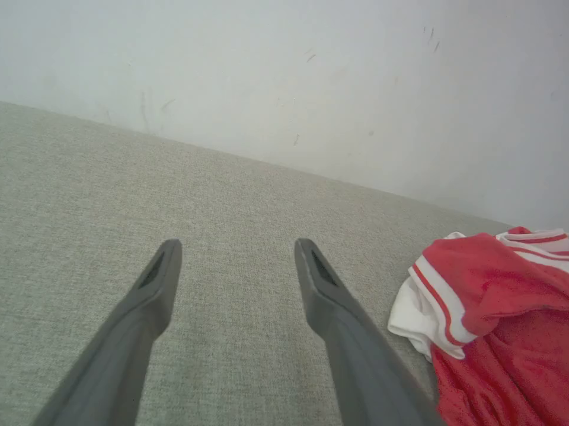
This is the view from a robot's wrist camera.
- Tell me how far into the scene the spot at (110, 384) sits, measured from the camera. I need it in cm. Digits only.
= 5.3
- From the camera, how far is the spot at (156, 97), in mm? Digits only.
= 437
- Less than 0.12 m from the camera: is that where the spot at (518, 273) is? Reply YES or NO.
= NO
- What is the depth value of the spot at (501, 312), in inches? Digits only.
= 6.4
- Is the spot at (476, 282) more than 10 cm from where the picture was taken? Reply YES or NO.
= YES
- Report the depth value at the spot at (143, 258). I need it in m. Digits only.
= 0.175
